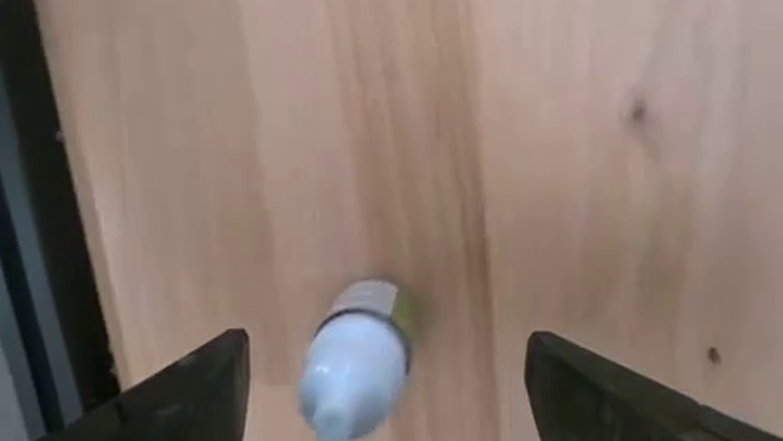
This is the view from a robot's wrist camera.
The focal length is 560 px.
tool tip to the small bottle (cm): 2.5
